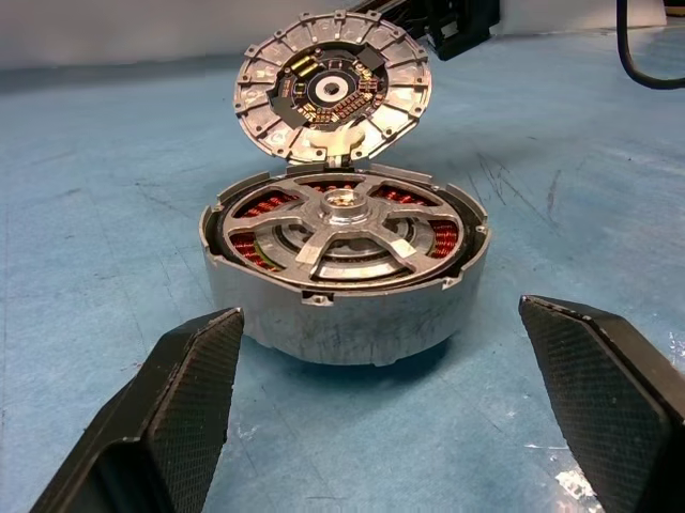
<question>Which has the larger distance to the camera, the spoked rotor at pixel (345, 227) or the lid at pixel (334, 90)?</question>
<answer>The lid</answer>
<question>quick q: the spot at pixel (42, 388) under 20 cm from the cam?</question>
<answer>Yep</answer>
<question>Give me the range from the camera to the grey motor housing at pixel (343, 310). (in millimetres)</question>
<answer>115 mm</answer>
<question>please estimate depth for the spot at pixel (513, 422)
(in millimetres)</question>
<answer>120 mm</answer>
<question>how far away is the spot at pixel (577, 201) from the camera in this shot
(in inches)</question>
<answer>9.0 in</answer>
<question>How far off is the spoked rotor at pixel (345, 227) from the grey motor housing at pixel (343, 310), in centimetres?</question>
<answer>3.7 cm</answer>
